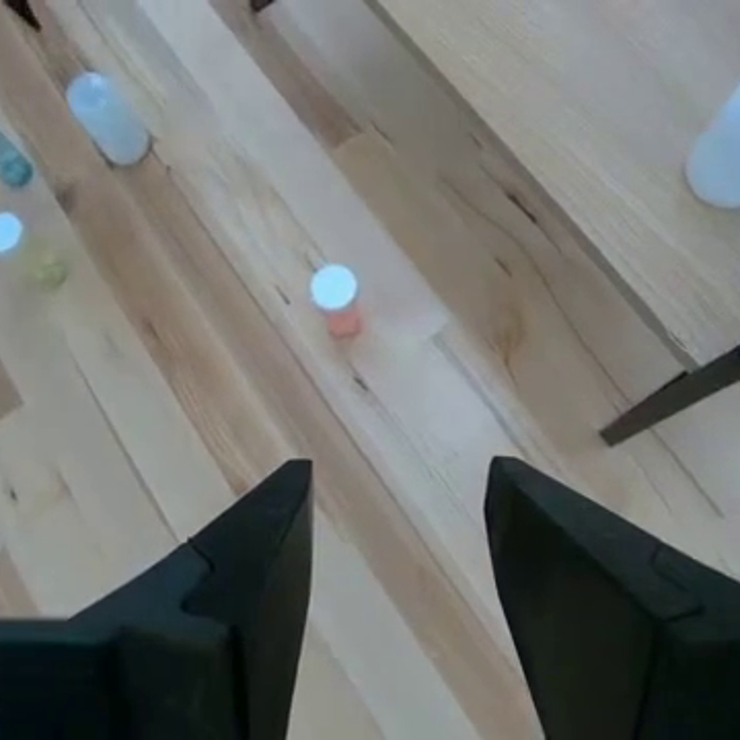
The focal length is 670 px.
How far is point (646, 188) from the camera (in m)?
0.275
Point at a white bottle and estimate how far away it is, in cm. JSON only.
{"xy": [99, 105], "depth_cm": 42.1}
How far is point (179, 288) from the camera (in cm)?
45.0
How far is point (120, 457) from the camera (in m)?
0.425
